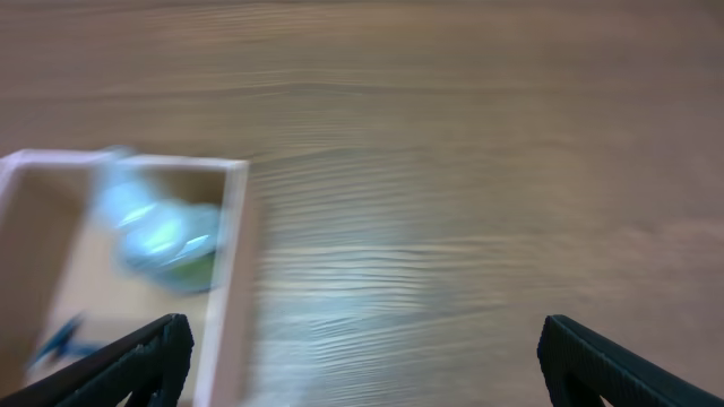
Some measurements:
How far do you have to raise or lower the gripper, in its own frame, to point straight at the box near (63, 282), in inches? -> Down 5.8in.
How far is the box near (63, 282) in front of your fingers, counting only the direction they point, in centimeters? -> 21.6cm.
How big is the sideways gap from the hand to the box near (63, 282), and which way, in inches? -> Left 11.4in.
